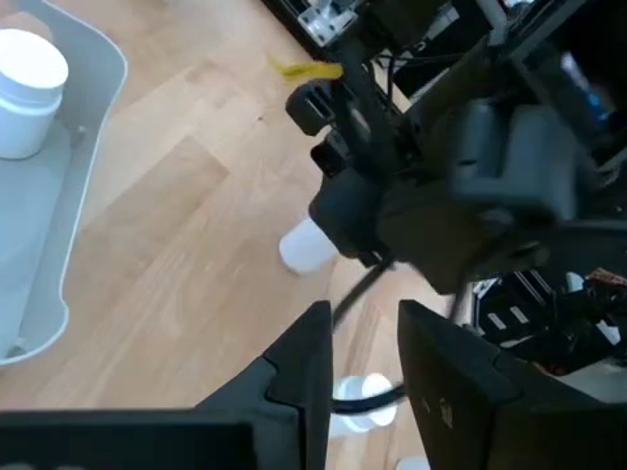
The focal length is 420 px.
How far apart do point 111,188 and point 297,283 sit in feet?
0.553

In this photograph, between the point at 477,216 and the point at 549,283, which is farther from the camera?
the point at 549,283

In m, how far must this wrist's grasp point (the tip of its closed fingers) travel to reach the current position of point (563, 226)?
0.093

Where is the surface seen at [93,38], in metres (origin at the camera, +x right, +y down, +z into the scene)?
(-0.125, -0.112, 0.242)

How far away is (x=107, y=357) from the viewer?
9.84 inches

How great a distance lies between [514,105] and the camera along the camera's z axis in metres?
0.176

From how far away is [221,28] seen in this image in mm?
464

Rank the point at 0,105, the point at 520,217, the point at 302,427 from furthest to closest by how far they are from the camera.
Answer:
the point at 0,105 > the point at 520,217 > the point at 302,427

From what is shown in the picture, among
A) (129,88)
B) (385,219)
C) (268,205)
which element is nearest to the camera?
(385,219)

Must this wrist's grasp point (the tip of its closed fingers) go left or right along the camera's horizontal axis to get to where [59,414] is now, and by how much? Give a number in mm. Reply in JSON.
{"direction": "left", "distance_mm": 35}

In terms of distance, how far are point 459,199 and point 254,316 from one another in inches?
8.55

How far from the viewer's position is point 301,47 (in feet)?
1.853

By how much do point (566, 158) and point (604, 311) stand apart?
0.681 metres

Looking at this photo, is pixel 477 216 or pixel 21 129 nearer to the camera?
pixel 477 216

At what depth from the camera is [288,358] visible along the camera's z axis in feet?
0.240

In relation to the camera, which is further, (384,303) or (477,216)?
(384,303)

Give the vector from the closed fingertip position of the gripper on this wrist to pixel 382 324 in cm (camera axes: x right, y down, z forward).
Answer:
(5.8, 7.2, 32.6)

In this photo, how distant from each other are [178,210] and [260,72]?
0.228 metres

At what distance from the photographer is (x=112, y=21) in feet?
1.192

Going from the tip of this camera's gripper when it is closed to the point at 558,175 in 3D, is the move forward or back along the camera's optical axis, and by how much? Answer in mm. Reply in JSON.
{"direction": "forward", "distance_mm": 44}

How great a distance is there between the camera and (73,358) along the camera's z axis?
0.238 meters

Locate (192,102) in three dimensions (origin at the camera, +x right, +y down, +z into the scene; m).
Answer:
(-0.110, -0.121, 0.388)

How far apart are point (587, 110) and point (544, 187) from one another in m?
0.052

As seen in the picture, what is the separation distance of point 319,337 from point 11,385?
0.689 ft

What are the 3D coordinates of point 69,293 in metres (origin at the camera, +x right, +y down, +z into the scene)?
(-0.144, 0.034, 0.252)

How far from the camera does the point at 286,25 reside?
560 mm

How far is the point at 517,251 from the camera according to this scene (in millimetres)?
169
